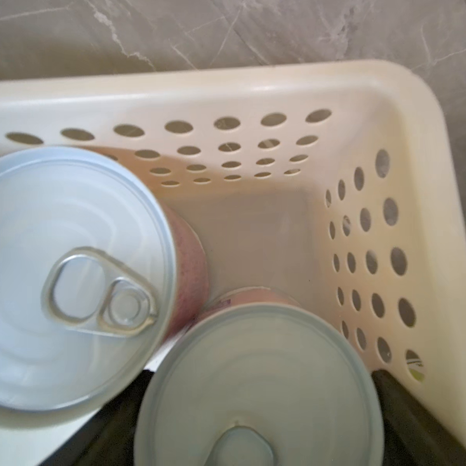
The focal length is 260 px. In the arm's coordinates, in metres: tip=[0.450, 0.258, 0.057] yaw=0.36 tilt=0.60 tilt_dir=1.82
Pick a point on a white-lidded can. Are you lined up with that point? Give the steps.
White-lidded can: pixel (54, 270)
Where the gripper would land, going straight down: (260, 384)
Gap right in the image ≈ -0.061 m
Gap up in the image ≈ 0.037 m
Image right, in the arm's axes = (cos(yaw), sin(yaw)) = (cos(0.36), sin(0.36)) = (0.936, 0.352)
Image up, in the arm's axes = (-sin(yaw), cos(yaw)) = (-0.352, 0.936)
Move = gap right · image right + gap up · image up = -0.061 · (0.936, 0.352) + 0.037 · (-0.352, 0.936) = (-0.070, 0.013) m
New position = tip + move = (0.450, 0.258) + (-0.070, 0.013) = (0.380, 0.271) m
Distance to move = √((-0.070)² + 0.013²) = 0.071 m
Lined up (within 0.02 m)? 0.071 ≥ 0.02, so no
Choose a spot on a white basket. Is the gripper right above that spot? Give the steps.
White basket: pixel (262, 222)
Where the gripper would land, going straight down: (260, 384)
Gap right in the image ≈ 0.005 m
Gap up in the image ≈ 0.063 m
Image right, in the arm's axes = (cos(yaw), sin(yaw)) = (cos(0.36), sin(0.36)) = (0.936, 0.352)
Image up, in the arm's axes = (-sin(yaw), cos(yaw)) = (-0.352, 0.936)
Move = gap right · image right + gap up · image up = 0.005 · (0.936, 0.352) + 0.063 · (-0.352, 0.936) = (-0.017, 0.061) m
New position = tip + move = (0.450, 0.258) + (-0.017, 0.061) = (0.433, 0.319) m
Distance to move = √((-0.017)² + 0.061²) = 0.063 m
Lined up (within 0.02 m)? 0.063 ≥ 0.02, so no
